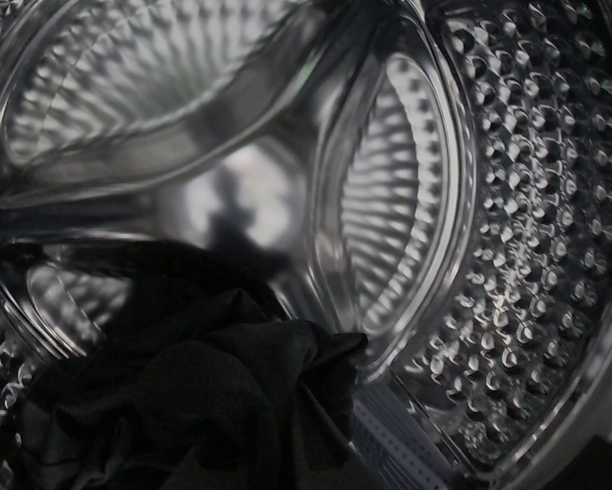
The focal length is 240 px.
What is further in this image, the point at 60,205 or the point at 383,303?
the point at 383,303

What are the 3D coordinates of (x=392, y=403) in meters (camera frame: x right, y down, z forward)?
(0.104, 0.177, 0.232)

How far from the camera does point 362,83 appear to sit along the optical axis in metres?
0.168

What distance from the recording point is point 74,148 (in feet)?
0.355

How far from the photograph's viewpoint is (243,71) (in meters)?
0.129

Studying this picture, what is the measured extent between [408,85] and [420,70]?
0.083ft

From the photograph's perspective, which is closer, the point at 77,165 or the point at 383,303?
the point at 77,165

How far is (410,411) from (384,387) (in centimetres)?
4.8

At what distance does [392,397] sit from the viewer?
24.3cm

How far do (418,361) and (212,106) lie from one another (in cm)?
32.9

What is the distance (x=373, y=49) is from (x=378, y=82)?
28mm

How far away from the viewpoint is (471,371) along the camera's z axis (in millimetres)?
207

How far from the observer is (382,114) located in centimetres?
19.6

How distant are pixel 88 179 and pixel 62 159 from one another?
3.1 centimetres

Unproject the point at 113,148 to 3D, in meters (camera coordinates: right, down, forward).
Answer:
(-0.120, -0.065, 0.115)

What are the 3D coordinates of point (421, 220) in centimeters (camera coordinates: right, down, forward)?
(12.7, -2.7, 25.1)

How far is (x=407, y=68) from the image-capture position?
19.3 centimetres

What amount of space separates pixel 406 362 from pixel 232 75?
0.340 metres

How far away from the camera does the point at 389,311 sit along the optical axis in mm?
270

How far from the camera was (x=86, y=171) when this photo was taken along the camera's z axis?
0.372ft

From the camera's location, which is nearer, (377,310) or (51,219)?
(51,219)
